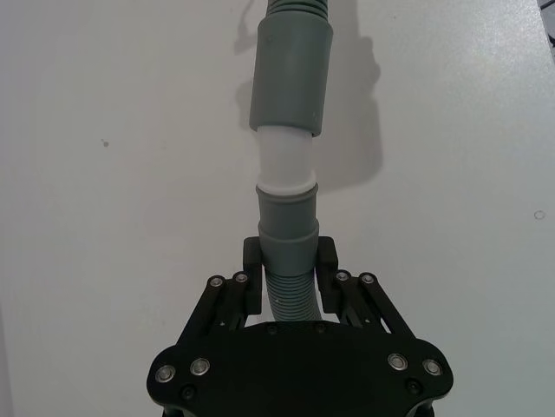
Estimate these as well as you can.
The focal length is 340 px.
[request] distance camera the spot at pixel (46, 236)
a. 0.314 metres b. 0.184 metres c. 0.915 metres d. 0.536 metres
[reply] a
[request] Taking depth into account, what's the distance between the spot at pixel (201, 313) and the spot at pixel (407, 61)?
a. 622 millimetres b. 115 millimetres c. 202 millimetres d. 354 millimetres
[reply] c
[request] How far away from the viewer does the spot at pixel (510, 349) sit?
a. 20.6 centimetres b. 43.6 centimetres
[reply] a
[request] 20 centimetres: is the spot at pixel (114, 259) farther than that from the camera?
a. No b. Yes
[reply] b
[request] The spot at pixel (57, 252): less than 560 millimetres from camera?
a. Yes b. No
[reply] a
